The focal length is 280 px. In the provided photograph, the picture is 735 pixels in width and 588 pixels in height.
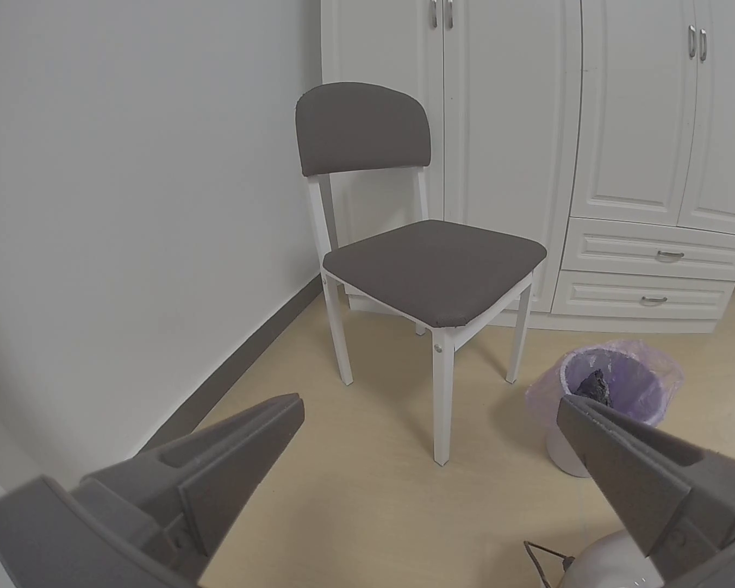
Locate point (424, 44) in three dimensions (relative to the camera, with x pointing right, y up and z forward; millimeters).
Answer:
(130, 708, 608)

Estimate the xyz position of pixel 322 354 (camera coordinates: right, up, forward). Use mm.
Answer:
(-161, -211, 999)

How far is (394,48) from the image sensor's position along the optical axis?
2.108 ft

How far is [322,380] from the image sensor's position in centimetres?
88.6

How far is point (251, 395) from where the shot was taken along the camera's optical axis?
2.812ft

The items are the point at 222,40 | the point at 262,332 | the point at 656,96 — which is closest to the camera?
the point at 656,96

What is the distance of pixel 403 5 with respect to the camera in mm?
563

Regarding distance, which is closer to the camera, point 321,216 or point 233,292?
point 321,216

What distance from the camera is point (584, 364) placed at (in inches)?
19.73

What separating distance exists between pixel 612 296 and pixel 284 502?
3.765 ft

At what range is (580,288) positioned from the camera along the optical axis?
788mm

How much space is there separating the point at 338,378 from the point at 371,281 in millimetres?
500

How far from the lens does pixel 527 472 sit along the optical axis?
1.710 feet

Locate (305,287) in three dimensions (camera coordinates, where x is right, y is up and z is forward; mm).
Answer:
(-272, 26, 1255)

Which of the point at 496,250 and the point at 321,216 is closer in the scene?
the point at 496,250

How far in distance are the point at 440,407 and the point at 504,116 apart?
76.5cm

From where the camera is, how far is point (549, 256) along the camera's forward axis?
781 millimetres

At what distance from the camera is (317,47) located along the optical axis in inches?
39.24

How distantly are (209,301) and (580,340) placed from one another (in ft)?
4.069

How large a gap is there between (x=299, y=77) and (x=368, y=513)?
1.433 metres

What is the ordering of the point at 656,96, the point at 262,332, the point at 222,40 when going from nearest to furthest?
the point at 656,96
the point at 222,40
the point at 262,332

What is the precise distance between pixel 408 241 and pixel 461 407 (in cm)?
47.3

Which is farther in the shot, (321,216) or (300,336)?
(300,336)
